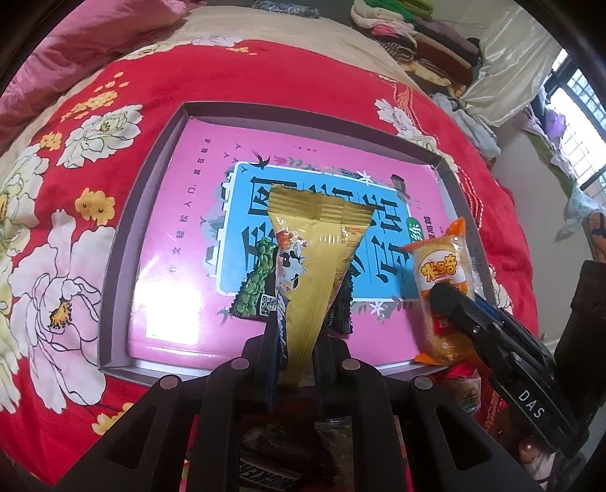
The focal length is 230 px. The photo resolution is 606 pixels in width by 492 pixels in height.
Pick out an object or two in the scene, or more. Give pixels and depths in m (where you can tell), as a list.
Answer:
- bed (76, 113)
- yellow snack packet (314, 273): 0.083 m
- grey box (151, 159): 0.138 m

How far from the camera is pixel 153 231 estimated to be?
142mm

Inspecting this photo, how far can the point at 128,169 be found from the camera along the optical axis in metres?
0.148

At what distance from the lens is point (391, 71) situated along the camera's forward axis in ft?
1.643

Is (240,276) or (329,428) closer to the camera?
(329,428)

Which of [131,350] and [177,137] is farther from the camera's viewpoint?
[177,137]

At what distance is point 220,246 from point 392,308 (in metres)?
0.133

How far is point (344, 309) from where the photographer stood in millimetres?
139

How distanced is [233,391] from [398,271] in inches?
6.23

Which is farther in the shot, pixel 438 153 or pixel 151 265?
pixel 438 153

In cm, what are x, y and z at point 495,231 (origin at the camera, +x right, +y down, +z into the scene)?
(28.4, -3.9, 24.7)

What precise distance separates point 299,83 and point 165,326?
1.157ft

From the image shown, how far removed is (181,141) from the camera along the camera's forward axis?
0.171 metres

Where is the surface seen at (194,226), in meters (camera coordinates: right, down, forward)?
(-0.074, -0.023, 0.153)

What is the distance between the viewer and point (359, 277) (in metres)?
0.168

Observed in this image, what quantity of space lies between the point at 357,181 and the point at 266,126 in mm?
104

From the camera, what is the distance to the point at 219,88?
0.755 feet

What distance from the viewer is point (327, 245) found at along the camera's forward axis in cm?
8.3
